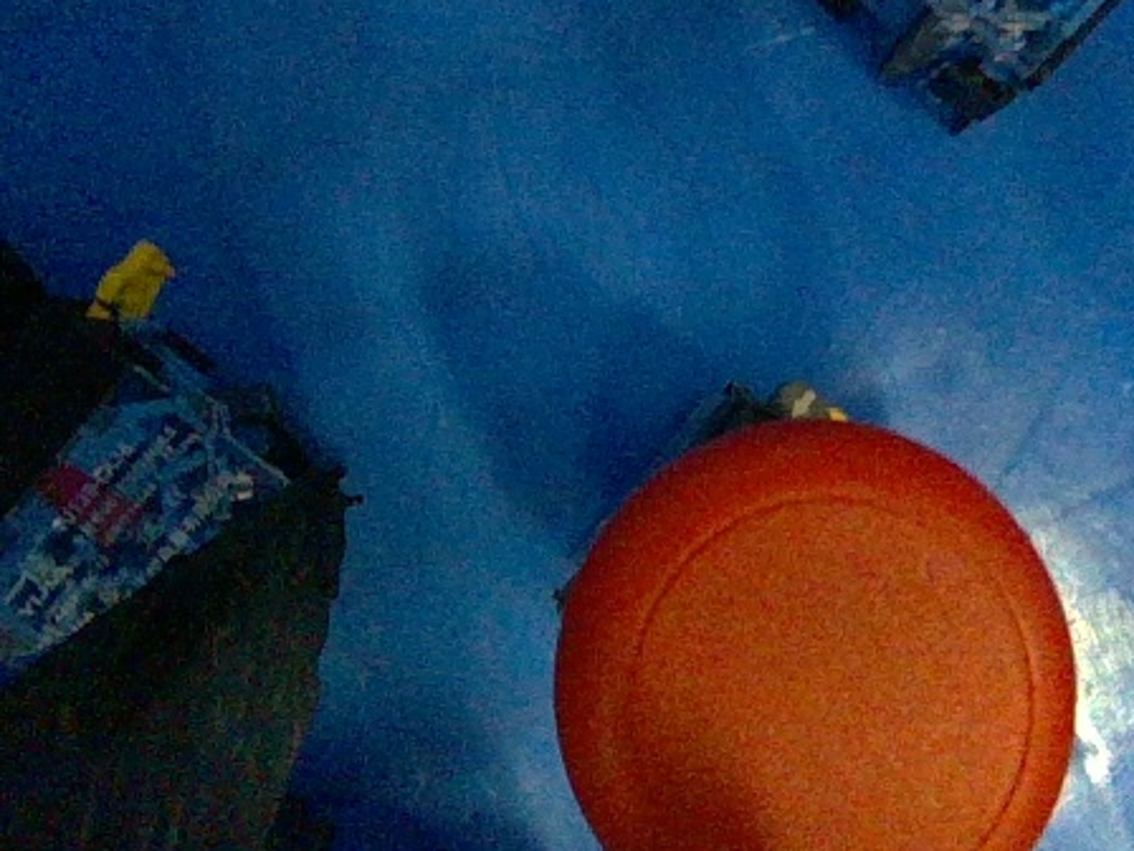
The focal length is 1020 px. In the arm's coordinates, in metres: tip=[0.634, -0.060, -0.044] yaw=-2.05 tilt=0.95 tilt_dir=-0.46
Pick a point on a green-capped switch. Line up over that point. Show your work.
Green-capped switch: at (41, 436)
Going straight down, the gripper lands at: (750, 512)
Offset right in the picture ~ -0.082 m
Offset up in the picture ~ 0.009 m
Picture right, in the arm's axes = (cos(yaw), sin(yaw)) = (cos(-2.05), sin(-2.05)) = (-0.461, -0.887)
Picture up, in the arm's axes = (-sin(yaw), cos(yaw)) = (0.887, -0.461)
Move = offset right * picture right + offset up * picture up = -0.082 * (-0.461, -0.887) + 0.009 * (0.887, -0.461) = (0.046, 0.069) m
New position = tip + move = (0.634, -0.060) + (0.046, 0.069) = (0.680, 0.009) m
Distance to move = sqrt(0.046**2 + 0.069**2) = 0.083 m
Lined up already (within 0.02 m)? 0.083 >= 0.02, so no
